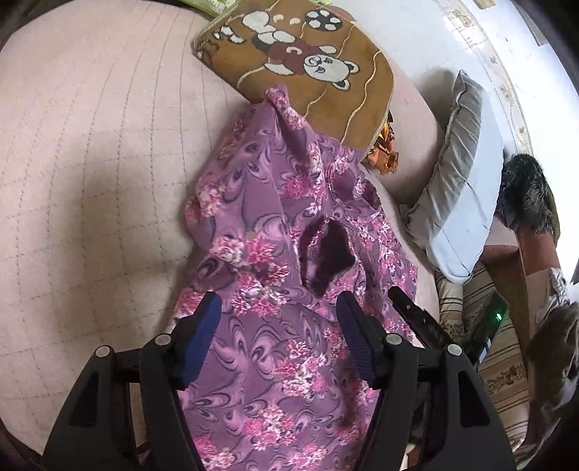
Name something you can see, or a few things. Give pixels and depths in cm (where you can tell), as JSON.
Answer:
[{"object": "purple floral garment", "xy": [274, 275], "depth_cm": 18.8}, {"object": "bed", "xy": [90, 163]}]

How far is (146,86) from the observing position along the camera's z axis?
0.179 m

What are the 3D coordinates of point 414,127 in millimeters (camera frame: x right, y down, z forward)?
(307, -249, 392)

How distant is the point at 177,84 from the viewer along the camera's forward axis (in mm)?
209

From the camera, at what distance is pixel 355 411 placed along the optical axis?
8.55 inches

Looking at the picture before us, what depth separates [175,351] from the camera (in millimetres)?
68

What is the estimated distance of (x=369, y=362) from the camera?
6.7cm

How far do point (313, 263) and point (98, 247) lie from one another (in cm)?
20.7

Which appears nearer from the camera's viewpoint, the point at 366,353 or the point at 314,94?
the point at 366,353

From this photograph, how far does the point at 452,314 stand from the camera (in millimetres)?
485

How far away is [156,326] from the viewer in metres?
0.137

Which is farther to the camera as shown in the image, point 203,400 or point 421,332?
point 421,332

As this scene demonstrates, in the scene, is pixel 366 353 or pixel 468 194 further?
pixel 468 194

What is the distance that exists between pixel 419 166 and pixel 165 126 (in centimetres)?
52.1

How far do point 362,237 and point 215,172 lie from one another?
237 mm

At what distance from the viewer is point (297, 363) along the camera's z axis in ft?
0.609

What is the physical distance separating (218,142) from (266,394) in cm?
25.9

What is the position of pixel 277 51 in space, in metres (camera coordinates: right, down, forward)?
(-0.003, -0.311, 0.277)
